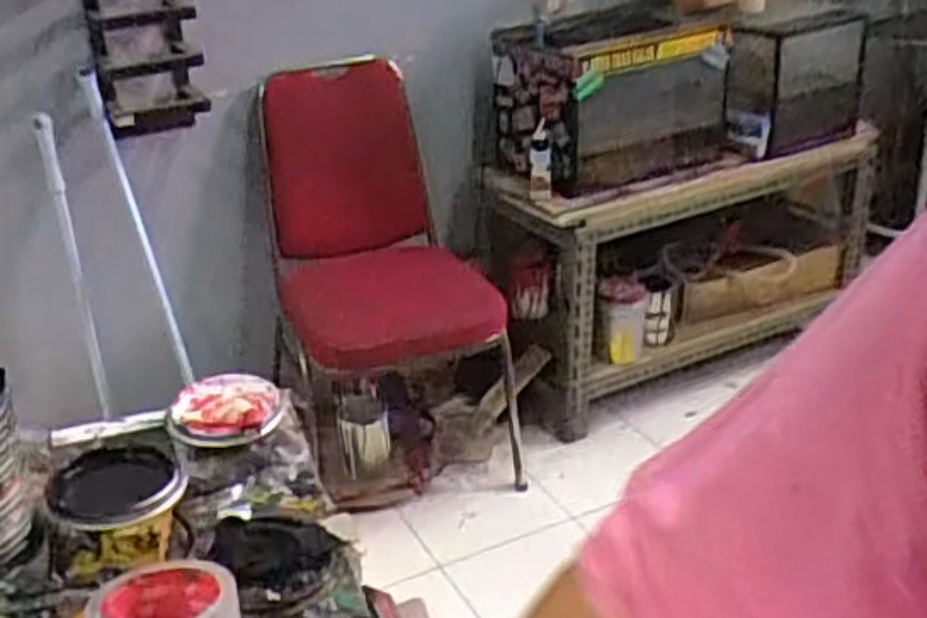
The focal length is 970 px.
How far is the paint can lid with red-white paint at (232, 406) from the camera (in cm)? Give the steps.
Opposite edges: (167, 420), (283, 401)
Physical size ≈ 10.8 cm
Apparent size = √((283 - 167)² + (420 - 401)²) = 118 px
Distance from the camera = focal length × physical size / apparent size = 970 × 10.8 / 118 = 88.8 cm
